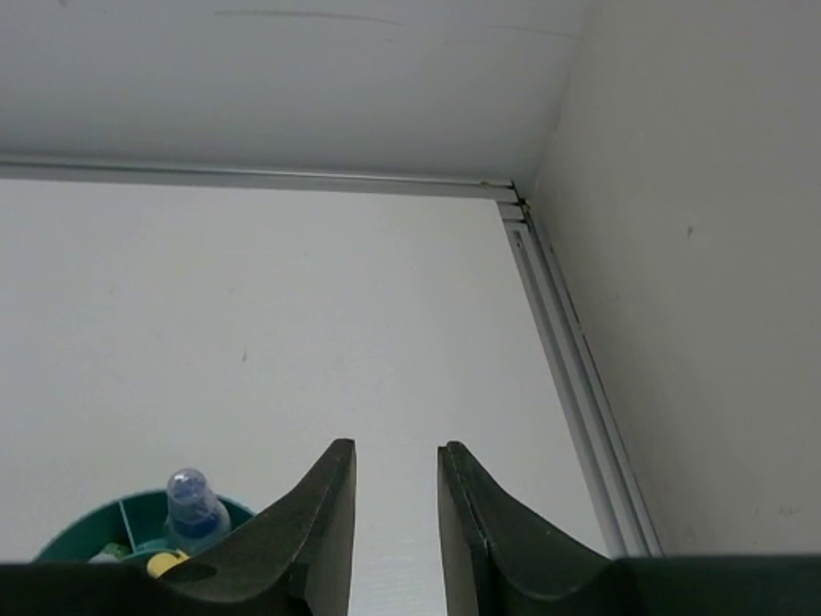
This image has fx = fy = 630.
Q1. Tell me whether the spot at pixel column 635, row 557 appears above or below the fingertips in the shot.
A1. below

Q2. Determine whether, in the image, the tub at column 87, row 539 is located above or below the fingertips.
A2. below

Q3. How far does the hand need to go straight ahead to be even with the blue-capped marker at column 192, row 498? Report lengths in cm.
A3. 6.0 centimetres

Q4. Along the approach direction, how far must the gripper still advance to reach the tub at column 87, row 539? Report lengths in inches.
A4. 2.9 inches

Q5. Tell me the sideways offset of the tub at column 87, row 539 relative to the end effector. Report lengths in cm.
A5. left by 17.7 centimetres

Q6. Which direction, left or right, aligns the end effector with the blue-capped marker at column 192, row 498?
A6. left

